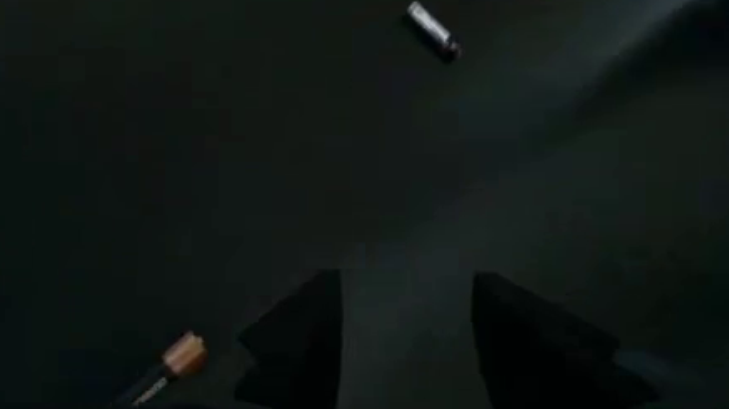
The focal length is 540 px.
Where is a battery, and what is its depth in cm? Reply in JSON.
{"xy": [431, 27], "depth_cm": 35.0}
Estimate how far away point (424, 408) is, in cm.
29.1
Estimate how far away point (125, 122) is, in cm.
27.8
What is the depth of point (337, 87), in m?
0.32
